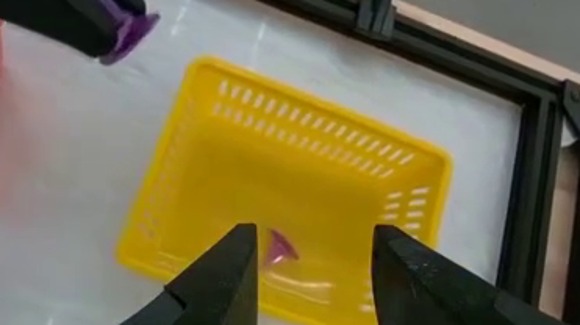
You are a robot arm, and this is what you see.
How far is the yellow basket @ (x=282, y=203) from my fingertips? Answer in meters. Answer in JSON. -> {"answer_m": 0.204}
